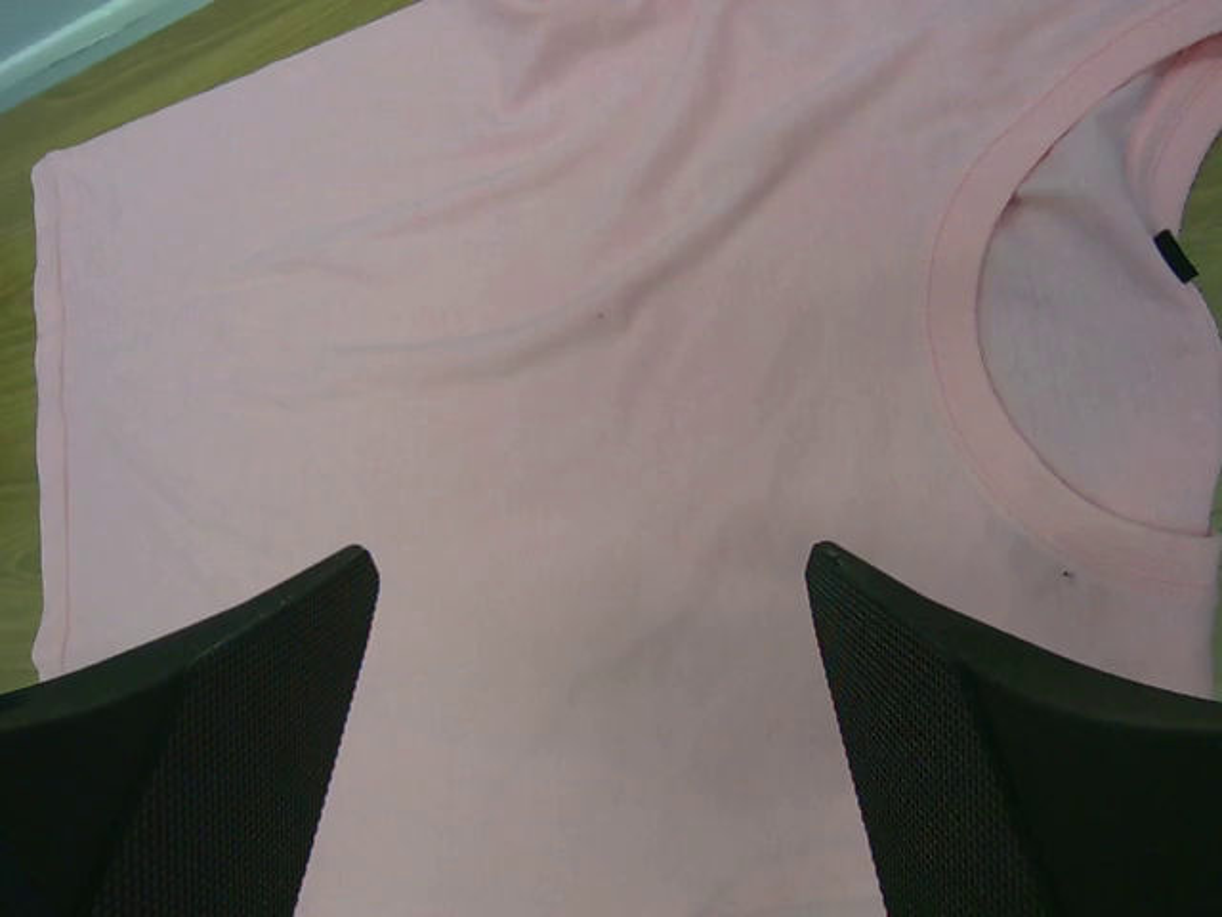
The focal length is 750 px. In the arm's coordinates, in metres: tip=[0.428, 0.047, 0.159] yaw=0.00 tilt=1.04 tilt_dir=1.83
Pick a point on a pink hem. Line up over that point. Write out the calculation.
Pink hem: pixel (1093, 539)
Spot straight below the gripper: (759, 554)
Offset right in the picture ≈ 0.107 m
Offset up in the picture ≈ 0.003 m
Picture right, in the arm's axes = (cos(yaw), sin(yaw)) = (cos(0.00), sin(0.00)) = (1.000, 0.000)
Picture up, in the arm's axes = (-sin(yaw), cos(yaw)) = (0.000, 1.000)
Move = offset right × picture right + offset up × picture up = 0.107 × (1.000, 0.000) + 0.003 × (0.000, 1.000) = (0.107, 0.003) m
New position = tip + move = (0.428, 0.047) + (0.107, 0.003) = (0.535, 0.050) m
Length of the move = √(0.107² + 0.003²) = 0.107 m
Lined up to begin with (within 0.02 m)? 0.107 ≥ 0.02, so no
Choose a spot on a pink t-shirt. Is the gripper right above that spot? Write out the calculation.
Pink t-shirt: pixel (587, 306)
Spot straight below the gripper: (759, 554)
Offset right in the picture ≈ -0.068 m
Offset up in the picture ≈ 0.104 m
Picture right, in the arm's axes = (cos(yaw), sin(yaw)) = (cos(0.00), sin(0.00)) = (1.000, 0.000)
Picture up, in the arm's axes = (-sin(yaw), cos(yaw)) = (0.000, 1.000)
Move = offset right × picture right + offset up × picture up = -0.068 × (1.000, 0.000) + 0.104 × (0.000, 1.000) = (-0.068, 0.104) m
New position = tip + move = (0.428, 0.047) + (-0.068, 0.104) = (0.360, 0.151) m
Length of the move = √((-0.068)² + 0.104²) = 0.124 m
Lined up (within 0.02 m)? 0.124 ≥ 0.02, so no
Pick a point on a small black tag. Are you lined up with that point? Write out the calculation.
Small black tag: pixel (1165, 239)
Spot straight below the gripper: (759, 554)
Offset right in the picture ≈ 0.133 m
Offset up in the picture ≈ 0.096 m
Picture right, in the arm's axes = (cos(yaw), sin(yaw)) = (cos(0.00), sin(0.00)) = (1.000, 0.000)
Picture up, in the arm's axes = (-sin(yaw), cos(yaw)) = (0.000, 1.000)
Move = offset right × picture right + offset up × picture up = 0.133 × (1.000, 0.000) + 0.096 × (0.000, 1.000) = (0.133, 0.096) m
New position = tip + move = (0.428, 0.047) + (0.133, 0.096) = (0.561, 0.143) m
Length of the move = √(0.133² + 0.096²) = 0.164 m
Lined up (within 0.02 m)? 0.164 ≥ 0.02, so no
